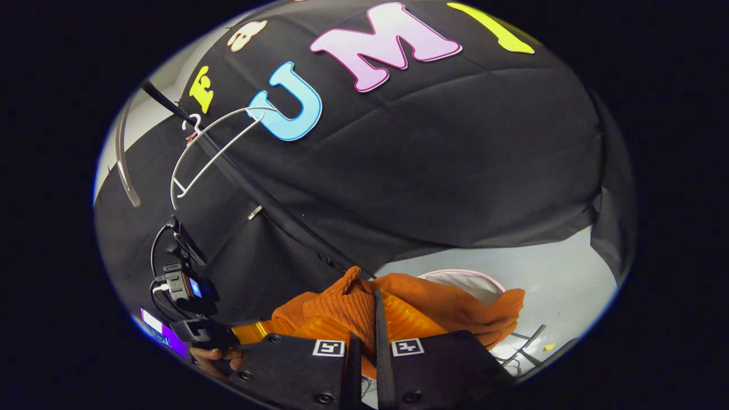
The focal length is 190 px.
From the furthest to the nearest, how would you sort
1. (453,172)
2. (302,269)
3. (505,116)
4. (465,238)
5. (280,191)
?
(302,269)
(280,191)
(465,238)
(453,172)
(505,116)

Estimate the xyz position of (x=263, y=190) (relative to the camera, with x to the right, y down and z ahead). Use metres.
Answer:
(-0.534, -0.089, 0.859)

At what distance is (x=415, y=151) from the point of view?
508 mm

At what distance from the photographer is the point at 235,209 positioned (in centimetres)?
85.0

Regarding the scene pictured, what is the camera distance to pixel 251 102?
19.51 inches

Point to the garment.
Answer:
[353, 311]

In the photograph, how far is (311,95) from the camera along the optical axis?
1.490 ft

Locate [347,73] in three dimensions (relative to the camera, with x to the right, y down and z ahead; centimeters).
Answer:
(-4.6, -41.4, 38.0)

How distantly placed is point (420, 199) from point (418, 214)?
3.45 inches

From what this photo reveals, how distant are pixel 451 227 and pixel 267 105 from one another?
2.944ft

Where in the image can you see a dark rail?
[170, 108]

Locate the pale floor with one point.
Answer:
(558, 274)

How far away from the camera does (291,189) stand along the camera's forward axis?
78.7cm

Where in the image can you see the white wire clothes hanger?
[212, 148]

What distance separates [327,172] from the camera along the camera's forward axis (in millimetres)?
663

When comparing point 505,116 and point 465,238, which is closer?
point 505,116

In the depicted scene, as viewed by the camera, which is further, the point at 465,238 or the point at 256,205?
the point at 256,205

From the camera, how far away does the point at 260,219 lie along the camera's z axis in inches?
36.38

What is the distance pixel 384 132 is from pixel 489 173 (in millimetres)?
360

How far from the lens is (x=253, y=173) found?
787 millimetres

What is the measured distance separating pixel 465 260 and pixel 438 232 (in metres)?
0.26
